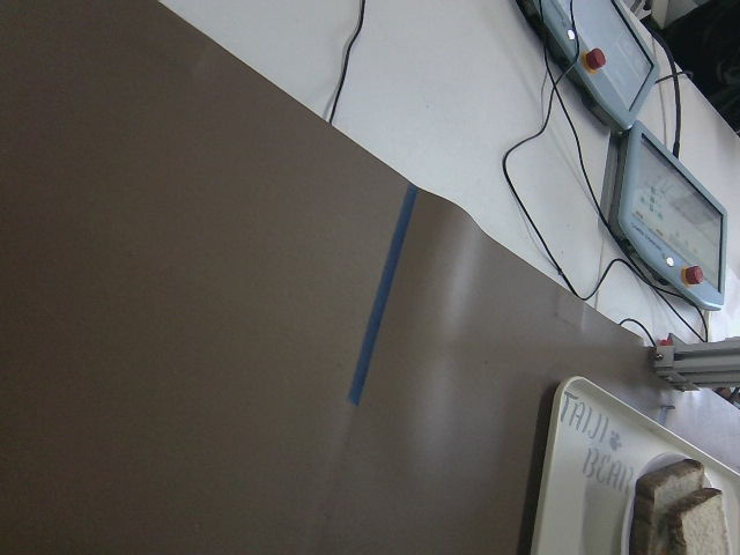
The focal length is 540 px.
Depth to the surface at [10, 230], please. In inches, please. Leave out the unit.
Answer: 11.5
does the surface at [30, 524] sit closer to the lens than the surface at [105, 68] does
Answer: yes
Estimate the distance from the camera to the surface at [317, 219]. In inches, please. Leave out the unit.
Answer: 15.9
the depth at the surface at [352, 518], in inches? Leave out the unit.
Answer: 14.7
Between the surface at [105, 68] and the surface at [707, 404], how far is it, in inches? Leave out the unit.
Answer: 29.0
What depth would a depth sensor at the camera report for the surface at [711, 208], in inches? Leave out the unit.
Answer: 37.8
